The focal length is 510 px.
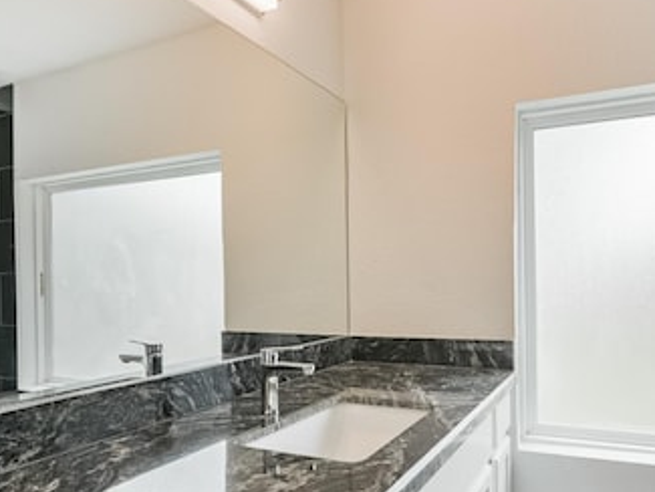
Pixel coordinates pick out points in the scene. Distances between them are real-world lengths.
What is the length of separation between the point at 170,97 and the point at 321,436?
980mm

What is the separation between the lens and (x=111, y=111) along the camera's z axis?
1.28m

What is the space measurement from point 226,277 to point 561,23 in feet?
4.61

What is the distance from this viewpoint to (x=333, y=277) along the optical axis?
80.4 inches

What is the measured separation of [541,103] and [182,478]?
161cm

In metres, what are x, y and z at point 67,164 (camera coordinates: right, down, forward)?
(-0.54, -0.17, 1.20)

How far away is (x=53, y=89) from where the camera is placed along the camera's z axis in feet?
3.77

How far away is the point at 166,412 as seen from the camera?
1.28 metres

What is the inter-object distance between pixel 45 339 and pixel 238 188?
2.38 feet

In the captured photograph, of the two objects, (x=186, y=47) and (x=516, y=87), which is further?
(x=516, y=87)

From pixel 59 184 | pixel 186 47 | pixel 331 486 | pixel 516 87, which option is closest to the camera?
pixel 331 486

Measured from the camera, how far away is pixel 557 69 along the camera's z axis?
172 centimetres

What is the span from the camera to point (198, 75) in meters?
1.49

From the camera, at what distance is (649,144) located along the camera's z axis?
66.5 inches

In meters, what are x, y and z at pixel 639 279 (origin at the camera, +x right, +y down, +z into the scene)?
(1.10, 0.12, 1.67)

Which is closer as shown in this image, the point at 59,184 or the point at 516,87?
the point at 59,184

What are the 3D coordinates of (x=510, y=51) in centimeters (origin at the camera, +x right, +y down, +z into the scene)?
(67, -69, 180)

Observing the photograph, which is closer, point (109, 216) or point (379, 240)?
point (109, 216)

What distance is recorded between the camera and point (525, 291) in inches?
73.0

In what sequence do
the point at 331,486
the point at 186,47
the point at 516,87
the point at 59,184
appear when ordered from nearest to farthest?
the point at 331,486 < the point at 59,184 < the point at 186,47 < the point at 516,87

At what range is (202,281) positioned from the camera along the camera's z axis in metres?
1.49

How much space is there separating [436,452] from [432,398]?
17.3 inches

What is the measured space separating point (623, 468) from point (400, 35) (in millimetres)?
1755
